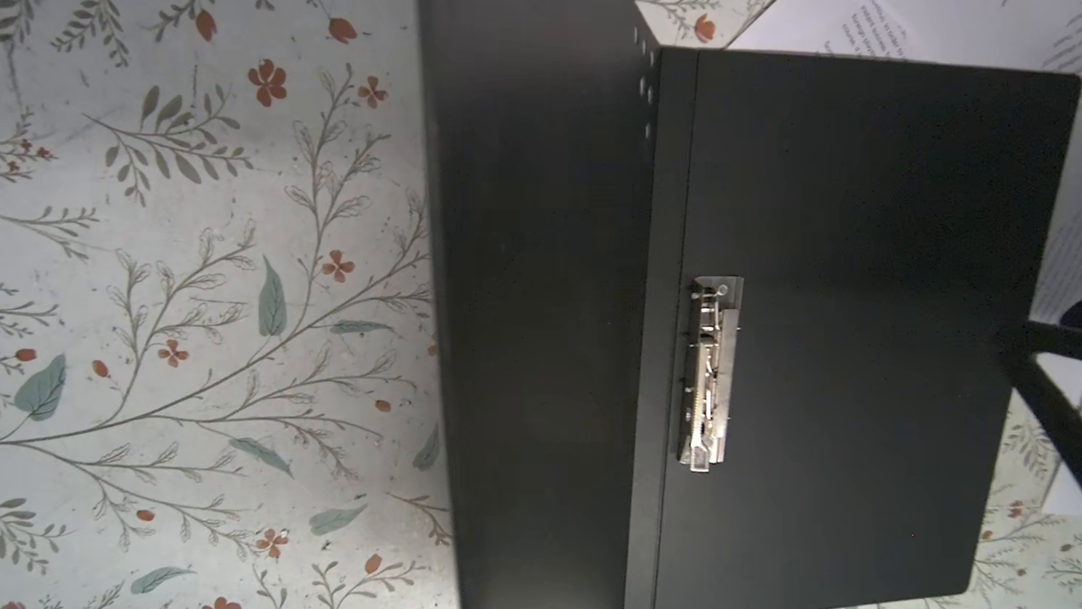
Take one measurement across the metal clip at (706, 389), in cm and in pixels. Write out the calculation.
Actual size ≈ 10.5 cm
Edge pixels: (697, 472), (719, 276)
Size in the image = √((719 - 697)² + (472 - 276)²) = 197 px
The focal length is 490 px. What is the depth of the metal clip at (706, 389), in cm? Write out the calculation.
Depth = focal length × actual size / size in the image = 490 × 10.5 / 197 = 26.1 cm
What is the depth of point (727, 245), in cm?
26.3
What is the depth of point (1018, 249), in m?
0.289
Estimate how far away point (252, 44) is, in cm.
21.5
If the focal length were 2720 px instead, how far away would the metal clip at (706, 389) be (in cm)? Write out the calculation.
Depth = focal length × actual size / size in the image = 2720 × 10.5 / 197 = 145.0 cm
